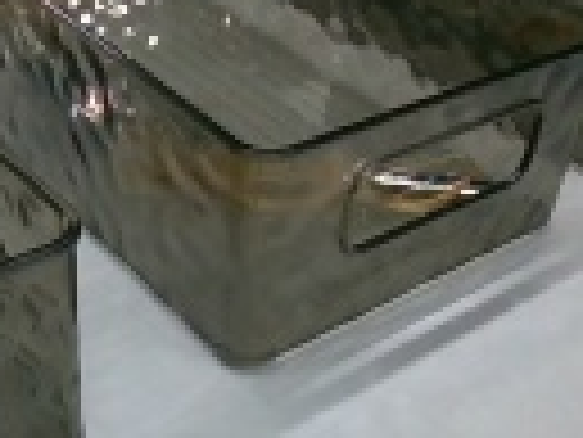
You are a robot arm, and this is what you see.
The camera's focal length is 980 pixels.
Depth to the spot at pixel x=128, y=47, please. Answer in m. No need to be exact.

0.46 meters

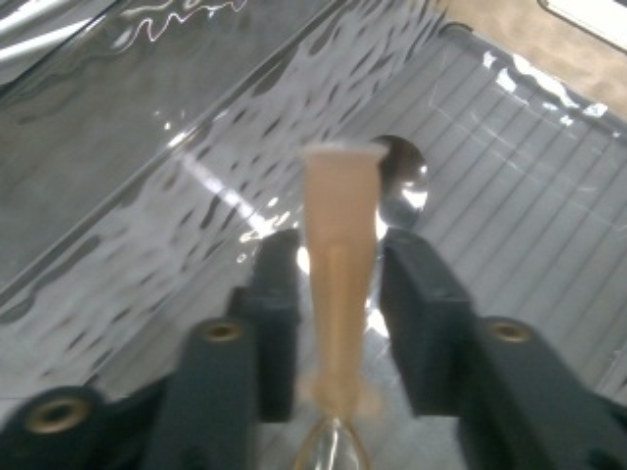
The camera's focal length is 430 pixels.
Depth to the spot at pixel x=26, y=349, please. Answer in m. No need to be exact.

0.12 meters

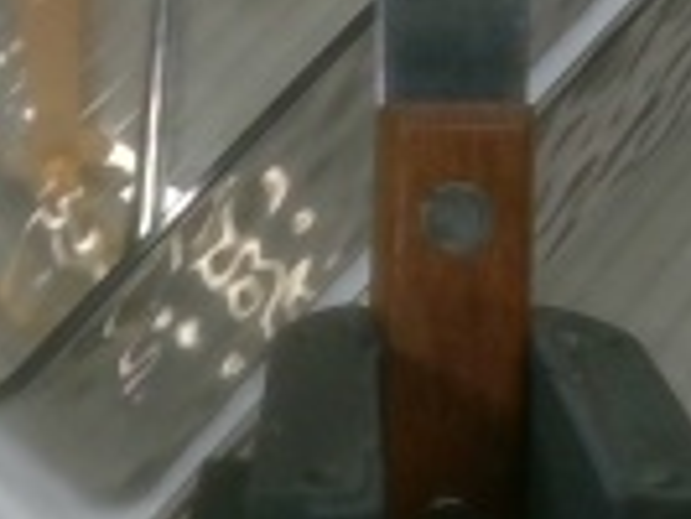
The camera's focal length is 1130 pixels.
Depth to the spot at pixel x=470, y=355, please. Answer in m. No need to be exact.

0.08 meters

